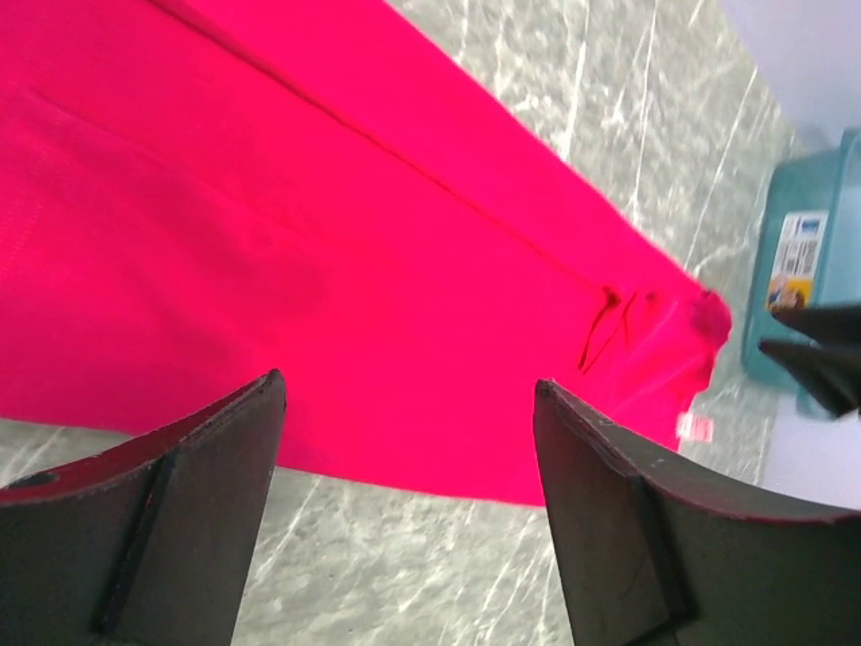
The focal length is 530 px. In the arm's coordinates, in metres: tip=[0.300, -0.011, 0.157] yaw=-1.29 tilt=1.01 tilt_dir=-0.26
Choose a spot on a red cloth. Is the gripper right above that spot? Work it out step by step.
Red cloth: at (249, 187)
Where the gripper would land: (232, 344)
Gap right in the picture ~ 0.009 m
Gap up in the picture ~ 0.078 m
Picture right, in the arm's axes = (cos(yaw), sin(yaw)) = (cos(-1.29), sin(-1.29)) = (0.277, -0.961)
Picture up, in the arm's axes = (-sin(yaw), cos(yaw)) = (0.961, 0.277)
Move = gap right * picture right + gap up * picture up = 0.009 * (0.277, -0.961) + 0.078 * (0.961, 0.277) = (0.077, 0.013) m
Goal = tip + move = (0.300, -0.011) + (0.077, 0.013) = (0.377, 0.002) m
Distance to move = sqrt(0.077**2 + 0.013**2) = 0.078 m
Lined up (within 0.02 m)? 0.078 >= 0.02, so no
